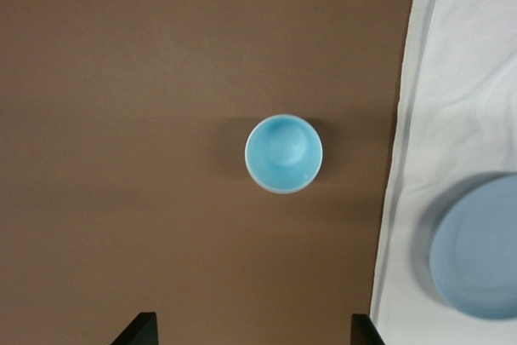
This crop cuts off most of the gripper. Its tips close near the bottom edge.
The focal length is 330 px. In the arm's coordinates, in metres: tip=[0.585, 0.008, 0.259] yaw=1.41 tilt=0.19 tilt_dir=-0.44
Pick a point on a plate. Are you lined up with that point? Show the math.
Plate: at (486, 259)
Spot straight below the gripper: (277, 200)
Gap right in the image: about 0.272 m
Gap up in the image: about -0.079 m
Image right, in the arm's axes = (cos(yaw), sin(yaw)) = (cos(1.41), sin(1.41)) = (0.160, 0.987)
Image up, in the arm's axes = (-sin(yaw), cos(yaw)) = (-0.987, 0.160)
Move = gap right * image right + gap up * image up = 0.272 * (0.160, 0.987) + (-0.079) * (-0.987, 0.160) = (0.121, 0.256) m
Goal = tip + move = (0.585, 0.008) + (0.121, 0.256) = (0.706, 0.264) m
Length of the move = sqrt(0.121^2 + 0.256^2) = 0.283 m
Lined up (within 0.02 m)? 0.283 >= 0.02, so no
